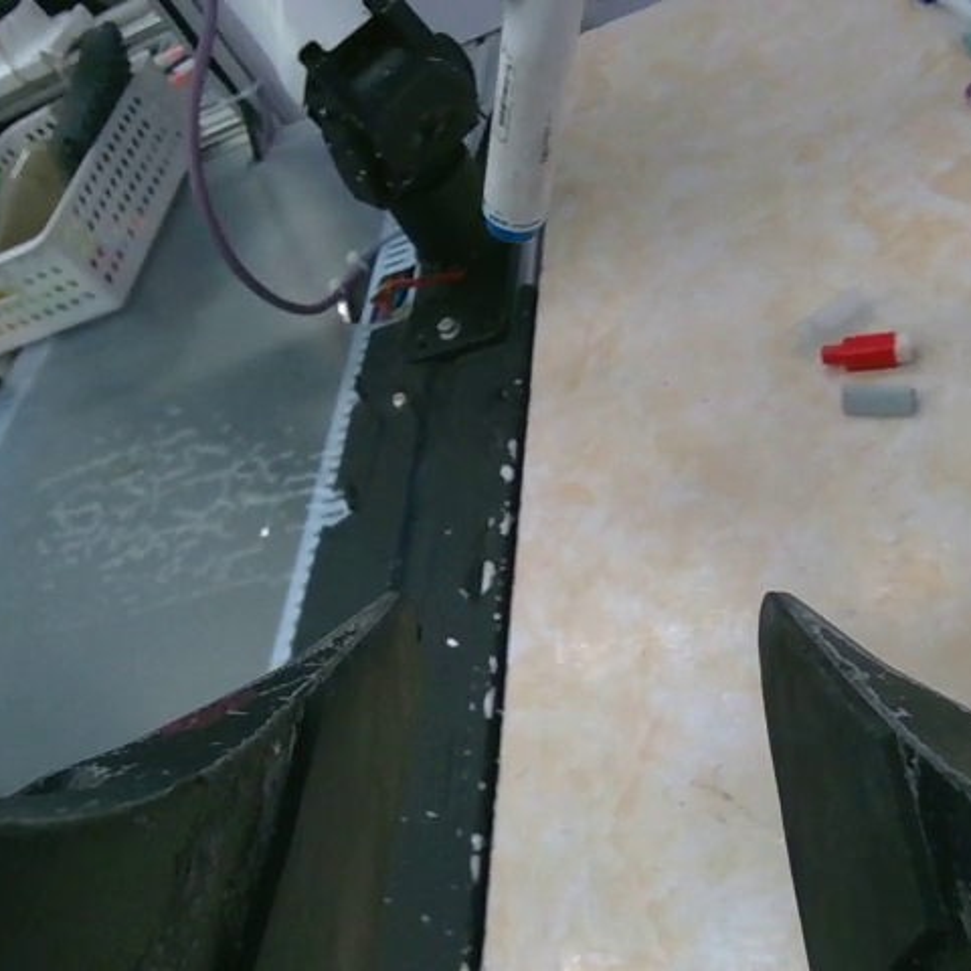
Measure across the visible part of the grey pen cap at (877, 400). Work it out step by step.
Actual span ≈ 3.2 cm
Endpoints: (842, 400), (919, 400)
Apparent span = 919 − 842 = 77 px
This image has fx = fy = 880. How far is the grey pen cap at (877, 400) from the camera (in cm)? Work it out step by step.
Distance from the camera = focal length × actual span ÷ apparent span = 880 × 3.2 ÷ 77 = 36.6 cm
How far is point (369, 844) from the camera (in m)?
0.12
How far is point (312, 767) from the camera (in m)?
0.09
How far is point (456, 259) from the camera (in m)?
0.55
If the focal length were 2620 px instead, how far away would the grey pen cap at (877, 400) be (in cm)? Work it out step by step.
Distance from the camera = focal length × actual span ÷ apparent span = 2620 × 3.2 ÷ 77 = 108.9 cm
